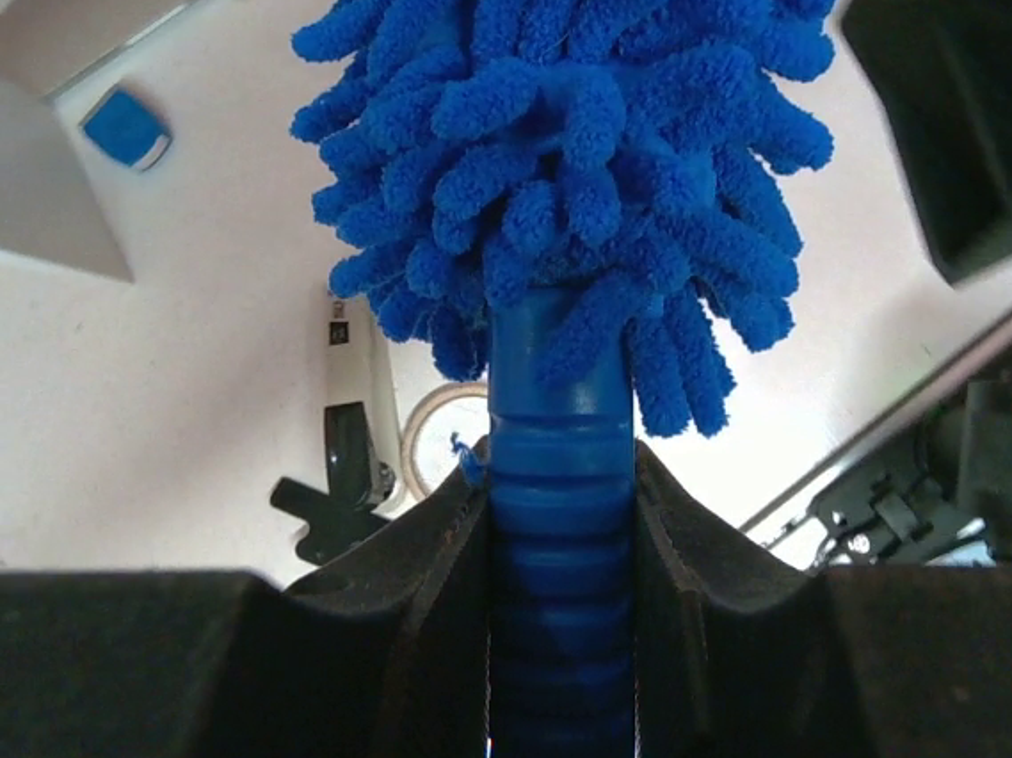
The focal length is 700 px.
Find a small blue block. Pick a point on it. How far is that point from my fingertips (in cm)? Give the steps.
Where the fingertips would meet: pixel (561, 451), depth ≈ 14.9 cm
Small blue block: pixel (120, 123), depth ≈ 47.9 cm
Ahead = object depth − fingertip depth = 47.9 − 14.9 = 33.0 cm
Right of the fingertips ≈ -31.0 cm
Down from the fingertips ≈ -18.7 cm
Straight-line distance = √(ahead² + right² + down²) = √(33.0² + (-31.0)² + (-18.7)²) = 49.0 cm
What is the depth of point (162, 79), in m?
0.50
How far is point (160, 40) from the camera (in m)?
0.50
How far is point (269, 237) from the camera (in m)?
0.49
